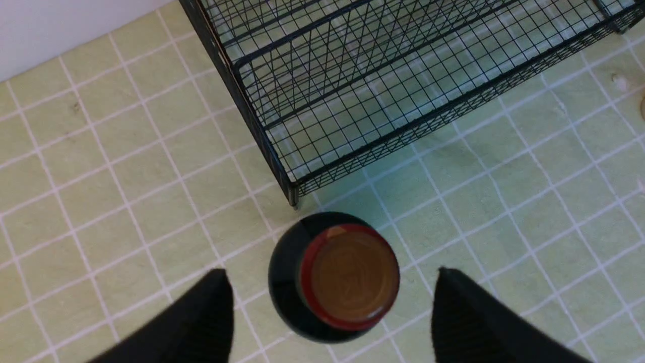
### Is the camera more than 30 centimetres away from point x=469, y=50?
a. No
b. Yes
b. Yes

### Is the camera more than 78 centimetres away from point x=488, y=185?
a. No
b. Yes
a. No

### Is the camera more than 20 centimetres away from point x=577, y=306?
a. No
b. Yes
b. Yes

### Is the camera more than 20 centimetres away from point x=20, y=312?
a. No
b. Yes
b. Yes

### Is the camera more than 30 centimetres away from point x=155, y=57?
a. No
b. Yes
b. Yes

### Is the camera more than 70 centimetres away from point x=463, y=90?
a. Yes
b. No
b. No

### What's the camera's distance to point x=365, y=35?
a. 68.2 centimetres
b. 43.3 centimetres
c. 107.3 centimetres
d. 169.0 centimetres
b. 43.3 centimetres

